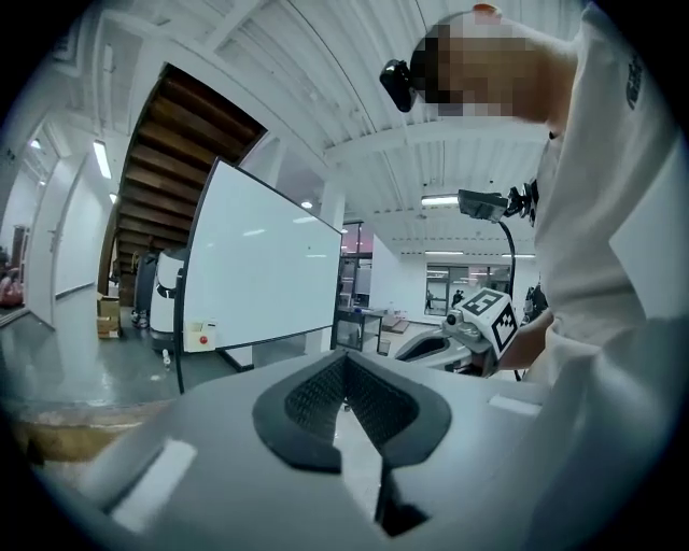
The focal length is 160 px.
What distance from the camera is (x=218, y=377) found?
1.04m

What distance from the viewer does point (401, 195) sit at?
269.6 centimetres

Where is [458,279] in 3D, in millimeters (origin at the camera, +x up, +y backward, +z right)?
(-189, -4689, 3718)

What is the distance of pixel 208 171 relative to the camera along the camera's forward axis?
4.815 feet

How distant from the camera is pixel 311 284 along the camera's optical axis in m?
1.23

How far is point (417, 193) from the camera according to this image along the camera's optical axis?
96.77 inches

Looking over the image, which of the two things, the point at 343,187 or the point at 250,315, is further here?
the point at 343,187

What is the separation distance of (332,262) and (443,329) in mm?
1273

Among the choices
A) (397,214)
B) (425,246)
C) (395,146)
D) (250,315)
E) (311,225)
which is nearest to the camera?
(250,315)

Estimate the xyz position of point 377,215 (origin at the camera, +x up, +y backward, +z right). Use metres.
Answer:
(1.312, -3.532, 0.750)

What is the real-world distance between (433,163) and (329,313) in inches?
91.13

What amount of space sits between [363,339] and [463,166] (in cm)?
280.0

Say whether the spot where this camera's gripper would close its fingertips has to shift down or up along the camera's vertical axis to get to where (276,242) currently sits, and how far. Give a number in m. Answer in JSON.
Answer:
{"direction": "up", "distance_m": 0.238}

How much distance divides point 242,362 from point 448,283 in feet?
18.42

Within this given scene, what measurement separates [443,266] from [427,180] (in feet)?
11.75

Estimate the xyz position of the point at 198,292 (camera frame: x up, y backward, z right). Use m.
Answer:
(-0.079, -0.552, -0.617)

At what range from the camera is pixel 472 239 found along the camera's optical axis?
4.00 metres

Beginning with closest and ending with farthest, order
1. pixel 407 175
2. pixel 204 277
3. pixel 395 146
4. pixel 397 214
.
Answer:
pixel 204 277, pixel 395 146, pixel 407 175, pixel 397 214

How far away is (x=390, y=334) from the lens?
13.929 feet

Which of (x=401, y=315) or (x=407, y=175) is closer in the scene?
(x=407, y=175)

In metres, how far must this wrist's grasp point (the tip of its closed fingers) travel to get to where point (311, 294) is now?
1.16

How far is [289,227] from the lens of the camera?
1006 millimetres

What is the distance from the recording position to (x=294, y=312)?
1.07 meters

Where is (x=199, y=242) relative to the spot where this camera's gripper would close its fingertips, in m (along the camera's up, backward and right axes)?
(0.184, -0.438, -0.618)

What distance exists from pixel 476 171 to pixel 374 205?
1.94m

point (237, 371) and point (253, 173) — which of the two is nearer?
point (237, 371)

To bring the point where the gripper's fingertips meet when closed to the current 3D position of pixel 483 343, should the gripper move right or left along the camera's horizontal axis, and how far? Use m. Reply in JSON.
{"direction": "right", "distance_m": 0.177}
